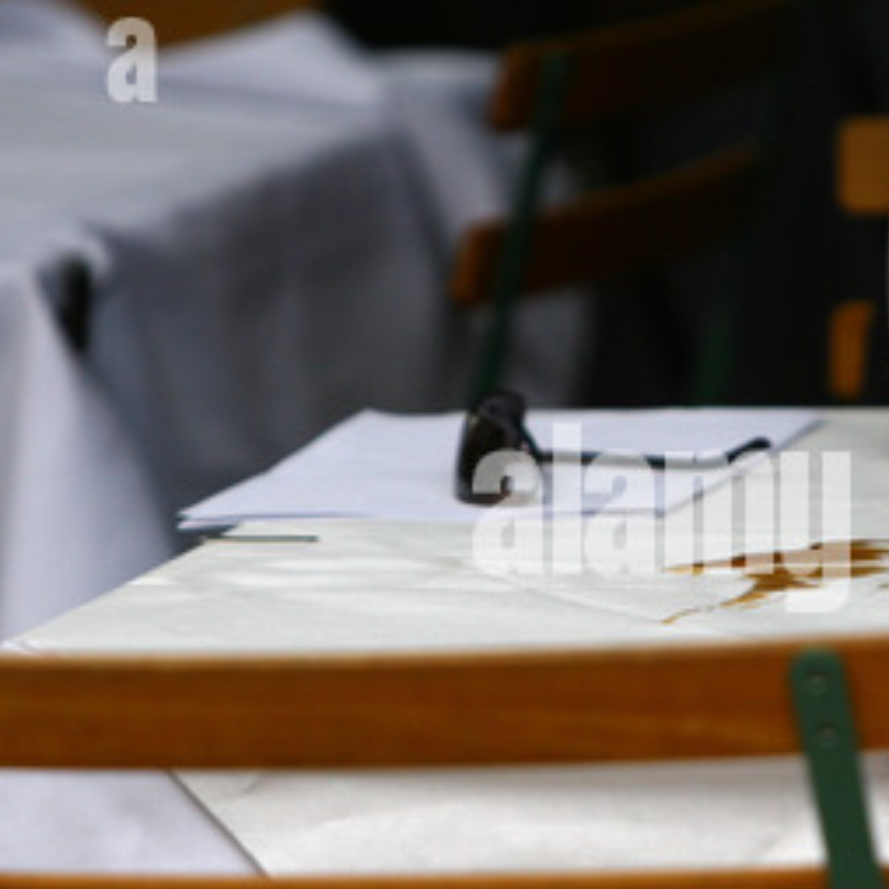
In this picture, how far from the camera is the sunglasses? Use m.
1.82 m
Checking: how far is pixel (568, 530) from my camera right now? Use m.
1.75 m
Length of the straight line joining pixel (614, 463) and the sunglasses at (516, 439)? Use m.
0.07 m
How long would a straight line from pixel (568, 530) to pixel (768, 544) be? Use m.
0.09 m
distance camera pixel (614, 463)
Use m.
1.88 m
What is the distance between the camera and pixel (159, 803)? Use m.
1.55 m
Camera-to-pixel (768, 544) range? Use m.
1.71 m
